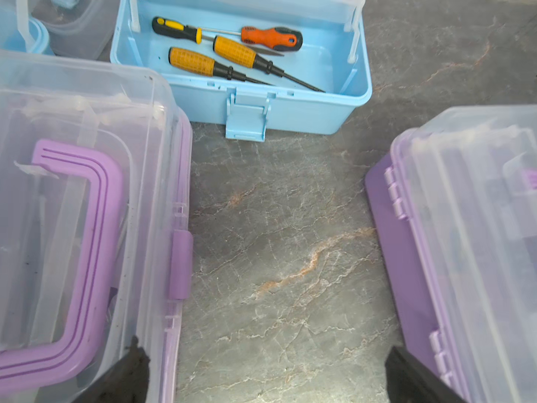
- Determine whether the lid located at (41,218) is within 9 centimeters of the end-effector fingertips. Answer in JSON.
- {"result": false}
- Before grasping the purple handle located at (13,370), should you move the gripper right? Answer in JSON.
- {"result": false}
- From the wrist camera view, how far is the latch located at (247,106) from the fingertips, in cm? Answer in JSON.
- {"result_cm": 24.3}
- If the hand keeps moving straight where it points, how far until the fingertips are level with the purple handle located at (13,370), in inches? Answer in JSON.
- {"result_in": 0.6}
